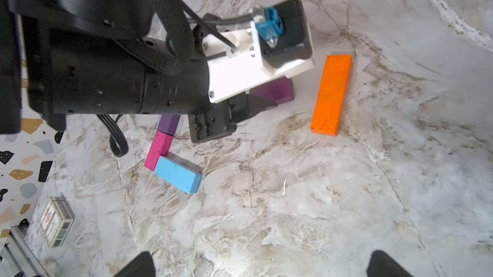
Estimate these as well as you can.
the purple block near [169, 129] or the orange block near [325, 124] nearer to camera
Comparing the purple block near [169, 129] with the orange block near [325, 124], the nearer to the camera is the orange block.
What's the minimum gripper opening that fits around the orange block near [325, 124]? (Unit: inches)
The orange block near [325, 124] is roughly 1.1 in across.
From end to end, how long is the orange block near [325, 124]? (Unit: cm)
The longest side of the orange block near [325, 124] is approximately 9.0 cm.
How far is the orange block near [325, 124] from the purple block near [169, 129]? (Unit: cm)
A straight line from the orange block near [325, 124] to the purple block near [169, 129] would be 25.3 cm long.
